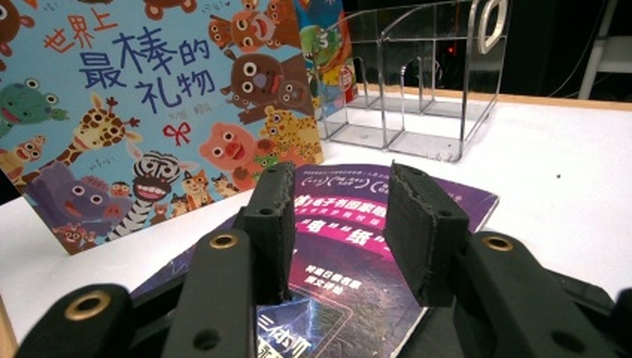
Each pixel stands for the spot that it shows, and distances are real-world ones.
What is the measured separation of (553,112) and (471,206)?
0.260 m

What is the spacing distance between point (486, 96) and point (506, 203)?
0.135 metres

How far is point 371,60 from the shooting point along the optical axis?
427 millimetres

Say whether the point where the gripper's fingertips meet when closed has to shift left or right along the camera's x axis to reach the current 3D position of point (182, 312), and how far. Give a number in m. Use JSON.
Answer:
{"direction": "left", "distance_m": 0.030}

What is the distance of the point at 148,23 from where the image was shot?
0.252 m

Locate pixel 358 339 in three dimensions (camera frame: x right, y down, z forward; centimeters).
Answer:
(1.9, 7.0, 14.0)

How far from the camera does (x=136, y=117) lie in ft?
0.906

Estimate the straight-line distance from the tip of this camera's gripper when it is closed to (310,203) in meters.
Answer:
0.130

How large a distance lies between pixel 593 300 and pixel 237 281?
0.224 ft

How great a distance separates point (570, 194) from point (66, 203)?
0.422 m

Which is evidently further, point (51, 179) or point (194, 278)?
point (51, 179)

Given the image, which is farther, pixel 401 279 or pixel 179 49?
pixel 179 49

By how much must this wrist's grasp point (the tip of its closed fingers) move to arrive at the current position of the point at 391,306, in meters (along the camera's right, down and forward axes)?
(0.027, 0.053, 0.038)

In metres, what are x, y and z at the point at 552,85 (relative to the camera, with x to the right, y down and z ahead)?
(1.109, -0.435, 1.504)

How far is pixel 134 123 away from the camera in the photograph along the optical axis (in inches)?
10.93

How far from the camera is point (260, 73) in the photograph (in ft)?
0.986

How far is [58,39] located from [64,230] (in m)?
0.164

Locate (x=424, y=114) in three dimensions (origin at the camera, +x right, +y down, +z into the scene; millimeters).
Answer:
(141, -84, 421)

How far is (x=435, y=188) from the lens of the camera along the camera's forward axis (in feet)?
0.289

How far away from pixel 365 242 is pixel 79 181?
0.255m

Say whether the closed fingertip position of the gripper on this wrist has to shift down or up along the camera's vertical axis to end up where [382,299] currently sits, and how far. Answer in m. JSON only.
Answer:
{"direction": "down", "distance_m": 0.051}

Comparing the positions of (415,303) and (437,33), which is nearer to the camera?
(415,303)

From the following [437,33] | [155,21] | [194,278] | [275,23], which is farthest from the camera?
[437,33]

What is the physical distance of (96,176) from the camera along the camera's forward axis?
11.20 inches

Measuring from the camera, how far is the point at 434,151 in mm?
339

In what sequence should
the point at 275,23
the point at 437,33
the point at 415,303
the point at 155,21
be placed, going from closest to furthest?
the point at 415,303
the point at 155,21
the point at 275,23
the point at 437,33

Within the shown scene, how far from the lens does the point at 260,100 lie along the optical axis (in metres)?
0.311
